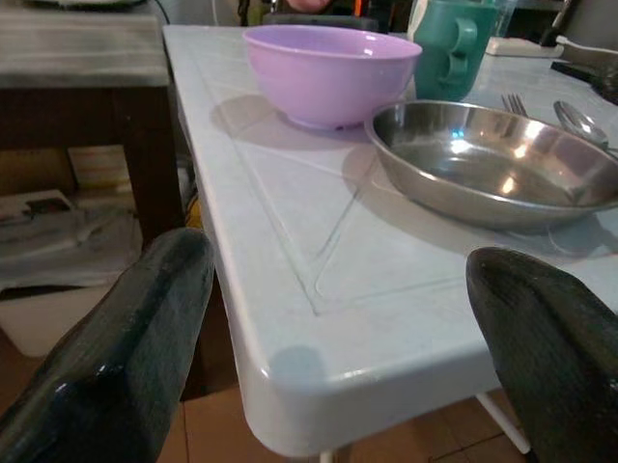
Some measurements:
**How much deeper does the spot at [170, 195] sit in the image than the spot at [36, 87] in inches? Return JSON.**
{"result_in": 5.9}

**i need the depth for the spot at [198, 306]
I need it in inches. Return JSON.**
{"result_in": 3.6}

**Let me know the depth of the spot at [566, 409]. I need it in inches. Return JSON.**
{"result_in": 2.5}

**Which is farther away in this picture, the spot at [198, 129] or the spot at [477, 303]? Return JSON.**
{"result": "spot at [198, 129]"}

